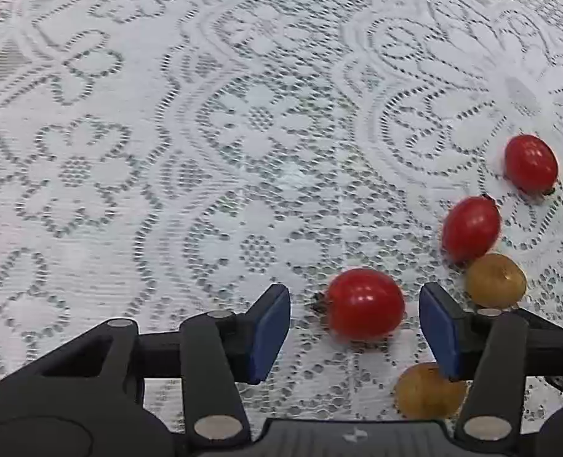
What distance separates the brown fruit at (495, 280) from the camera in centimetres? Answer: 18cm
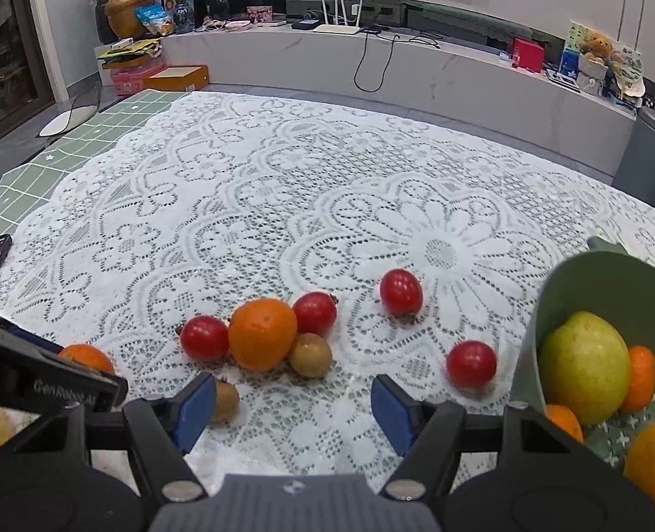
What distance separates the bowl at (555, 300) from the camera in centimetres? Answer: 20cm
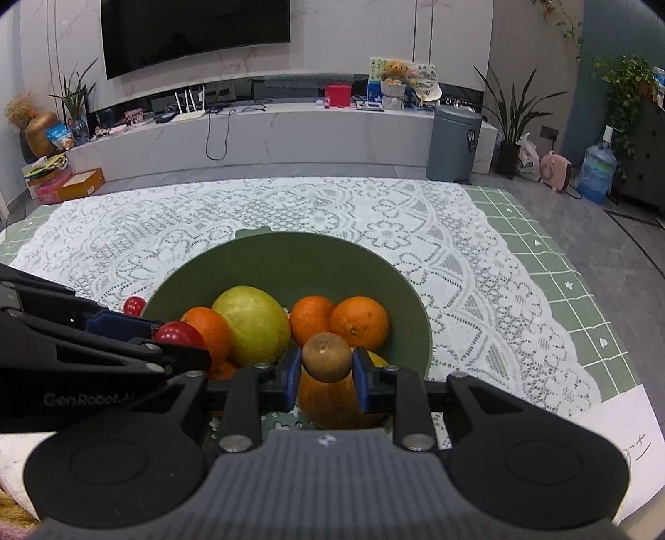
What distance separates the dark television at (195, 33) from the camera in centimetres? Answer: 122cm
